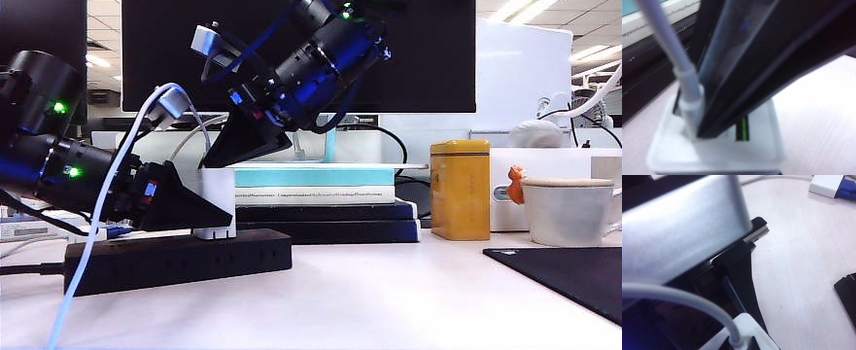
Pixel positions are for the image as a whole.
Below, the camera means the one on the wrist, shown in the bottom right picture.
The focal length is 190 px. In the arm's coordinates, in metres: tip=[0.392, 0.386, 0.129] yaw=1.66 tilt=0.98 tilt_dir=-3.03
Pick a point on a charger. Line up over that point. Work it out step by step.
Charger: at (766, 346)
Spot straight below the gripper: (740, 343)
Offset right in the picture ~ 0.013 m
Offset up in the picture ~ -0.001 m
Picture right, in the arm's axes = (cos(yaw), sin(yaw)) = (cos(1.66), sin(1.66)) = (-0.089, 0.996)
Picture up, in the arm's axes = (-sin(yaw), cos(yaw)) = (-0.996, -0.089)
Move = offset right * picture right + offset up * picture up = 0.013 * (-0.089, 0.996) + (-0.001) * (-0.996, -0.089) = (0.000, 0.013) m
New position = tip + move = (0.392, 0.386) + (0.000, 0.013) = (0.392, 0.399) m
Length of the move = sqrt(0.000**2 + 0.013**2) = 0.013 m
Lined up before the move (within 0.02 m)? 0.013 < 0.02, so yes
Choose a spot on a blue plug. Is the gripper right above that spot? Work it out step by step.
Blue plug: at (849, 190)
Spot straight below the gripper: (740, 343)
Offset right in the picture ~ 0.117 m
Offset up in the picture ~ 0.187 m
Picture right, in the arm's axes = (cos(yaw), sin(yaw)) = (cos(1.66), sin(1.66)) = (-0.089, 0.996)
Picture up, in the arm's axes = (-sin(yaw), cos(yaw)) = (-0.996, -0.089)
Move = offset right * picture right + offset up * picture up = 0.117 * (-0.089, 0.996) + 0.187 * (-0.996, -0.089) = (-0.197, 0.100) m
New position = tip + move = (0.392, 0.386) + (-0.197, 0.100) = (0.195, 0.486) m
Length of the move = sqrt((-0.197)**2 + 0.100**2) = 0.221 m
Lined up (within 0.02 m)? 0.221 >= 0.02, so no
